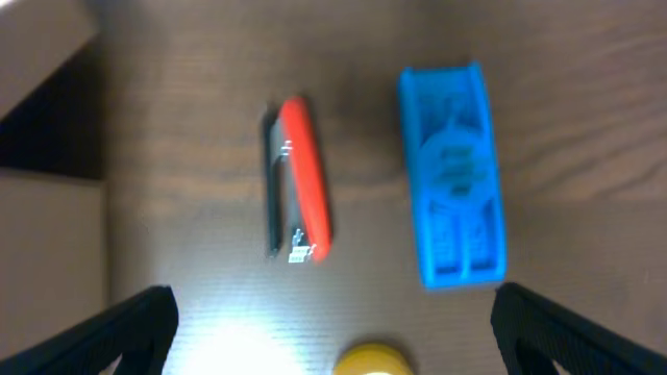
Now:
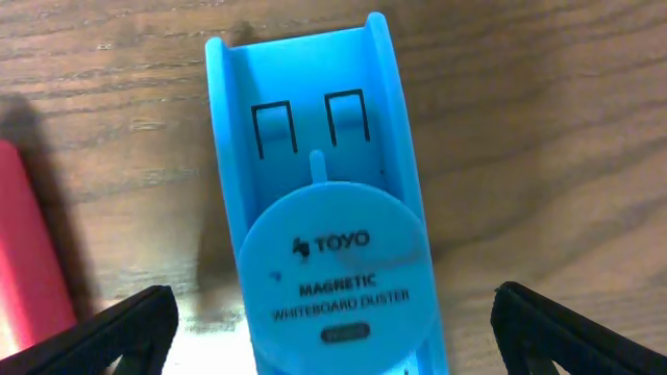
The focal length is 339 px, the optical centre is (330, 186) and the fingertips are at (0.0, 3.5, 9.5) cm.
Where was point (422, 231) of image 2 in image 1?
[491, 151]
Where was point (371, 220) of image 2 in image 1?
[471, 144]
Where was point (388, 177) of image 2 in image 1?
[479, 127]
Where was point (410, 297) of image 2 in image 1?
[485, 178]
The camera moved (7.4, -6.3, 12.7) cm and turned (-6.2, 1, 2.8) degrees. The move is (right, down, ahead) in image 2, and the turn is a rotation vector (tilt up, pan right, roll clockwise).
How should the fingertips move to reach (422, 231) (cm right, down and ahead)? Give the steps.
In image 1: (491, 151)
Lens distortion: small
With the camera's turn undone = (491, 151) rotated by (6.2, -1, -2.8) degrees = (484, 106)
Parallax in y = 106 - 231 = -125 px
Pixels from centre = 106 - 186 = -80 px
Depth = (focal length · move down - pixels from centre · move ahead) / parallax = (339 · (-6.3) - (-80) · 12.7) / (-125) = (-2135.7 - (-1016)) / (-125) = -1119.7 / (-125) = 9.0 cm
Right of the camera = (x - centre x) · depth / focal length = (422 - 330) · 9.0 / 339 = 2.4 cm
Down from the camera = (y - centre y) · depth / focal length = (231 - 186) · 9.0 / 339 = 1.2 cm
From the fingertips = (right, down, depth) - fingertips = (2.4, 1.2, 9.0) - (0.0, 3.5, 9.5) = (2.4, -2.3, -0.5) cm
Between the fingers? no
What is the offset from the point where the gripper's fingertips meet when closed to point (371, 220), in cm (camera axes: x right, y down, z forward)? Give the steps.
In image 1: (471, 144)
Lens distortion: small
With the camera's turn undone = (471, 144) rotated by (6.2, -1, -2.8) degrees = (464, 100)
Parallax in y = 100 - 220 = -120 px
Pixels from centre = 100 - 186 = -86 px
Depth = (focal length · move down - pixels from centre · move ahead) / parallax = (339 · (-6.3) - (-86) · 12.7) / (-120) = (-2135.7 - (-1092.2)) / (-120) = -1043.5 / (-120) = 8.7 cm
Right of the camera = (x - centre x) · depth / focal length = (371 - 330) · 8.7 / 339 = 1.1 cm
Down from the camera = (y - centre y) · depth / focal length = (220 - 186) · 8.7 / 339 = 0.9 cm
From the fingertips = (right, down, depth) - fingertips = (1.1, 0.9, 8.7) - (0.0, 3.5, 9.5) = (1.1, -2.6, -0.8) cm
Between the fingers? no
